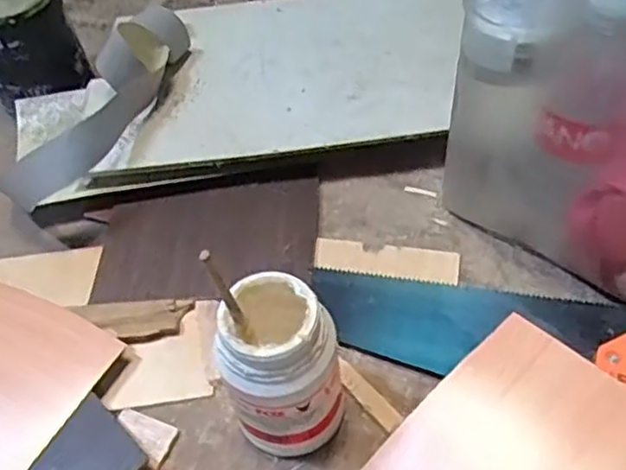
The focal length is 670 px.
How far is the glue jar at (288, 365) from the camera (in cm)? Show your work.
Endpoints: (266, 271), (287, 457)
Physical span ~ 12.7 cm
Apparent span = sqrt((287 - 266)**2 + (457 - 271)**2) = 187 px
Depth = focal length * physical span / apparent span = 670 * 12.7 / 187 = 45.5 cm
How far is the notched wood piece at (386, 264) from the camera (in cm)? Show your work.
Endpoints: (314, 252), (459, 270)
Physical span ~ 12.8 cm
Apparent span = sqrt((459 - 314)**2 + (270 - 252)**2) = 146 px
Depth = focal length * physical span / apparent span = 670 * 12.8 / 146 = 58.7 cm
